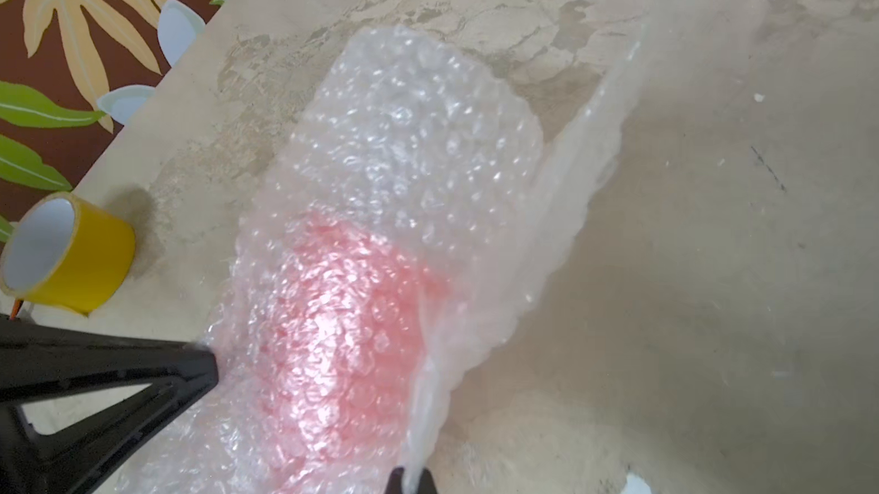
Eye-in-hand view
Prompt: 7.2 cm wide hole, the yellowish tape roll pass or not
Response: Nope.

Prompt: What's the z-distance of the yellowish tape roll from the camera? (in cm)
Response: 29.7

